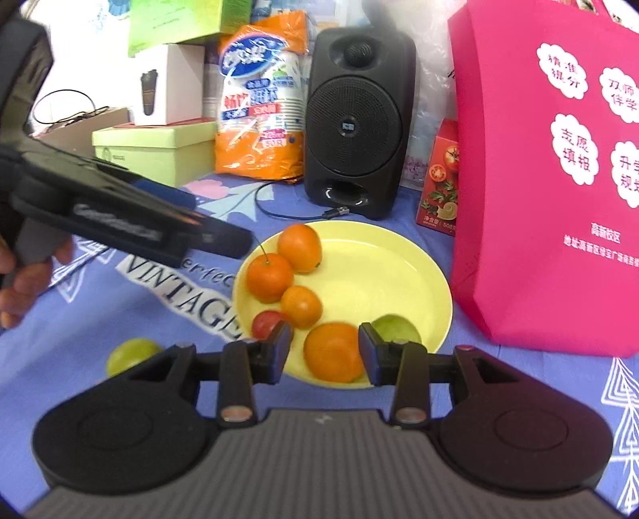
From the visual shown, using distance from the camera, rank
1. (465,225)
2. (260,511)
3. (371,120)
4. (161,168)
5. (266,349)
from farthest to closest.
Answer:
(161,168)
(371,120)
(465,225)
(266,349)
(260,511)

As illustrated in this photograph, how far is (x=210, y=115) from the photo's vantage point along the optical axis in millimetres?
501

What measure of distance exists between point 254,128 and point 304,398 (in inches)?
14.80

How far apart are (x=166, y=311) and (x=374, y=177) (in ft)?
0.870

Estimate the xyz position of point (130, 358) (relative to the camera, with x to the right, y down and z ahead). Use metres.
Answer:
(-0.130, 0.067, 0.162)

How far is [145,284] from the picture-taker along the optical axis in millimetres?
257

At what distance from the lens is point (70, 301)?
22.4cm

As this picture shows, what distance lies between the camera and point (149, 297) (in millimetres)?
244

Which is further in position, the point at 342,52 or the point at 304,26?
the point at 304,26

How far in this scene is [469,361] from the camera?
3.02 inches

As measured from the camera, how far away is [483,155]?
0.205 metres

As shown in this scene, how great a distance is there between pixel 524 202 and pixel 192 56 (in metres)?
0.562

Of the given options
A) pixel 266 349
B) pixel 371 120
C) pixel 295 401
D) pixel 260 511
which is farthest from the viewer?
pixel 371 120

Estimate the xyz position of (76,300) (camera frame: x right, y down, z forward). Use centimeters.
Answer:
(-25.5, 4.3, 22.5)

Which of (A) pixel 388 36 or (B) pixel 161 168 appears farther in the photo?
(B) pixel 161 168

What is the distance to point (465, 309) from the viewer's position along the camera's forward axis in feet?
0.771

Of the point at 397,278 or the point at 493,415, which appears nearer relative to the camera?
the point at 493,415

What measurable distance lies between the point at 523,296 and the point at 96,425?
0.868 ft

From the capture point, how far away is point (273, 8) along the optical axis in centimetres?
34.6

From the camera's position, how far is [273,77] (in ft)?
1.235

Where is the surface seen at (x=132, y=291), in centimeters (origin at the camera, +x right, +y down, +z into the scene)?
(-18.7, 3.1, 24.8)

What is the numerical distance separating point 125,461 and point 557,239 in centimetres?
29.3

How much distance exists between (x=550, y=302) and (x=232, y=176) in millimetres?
469
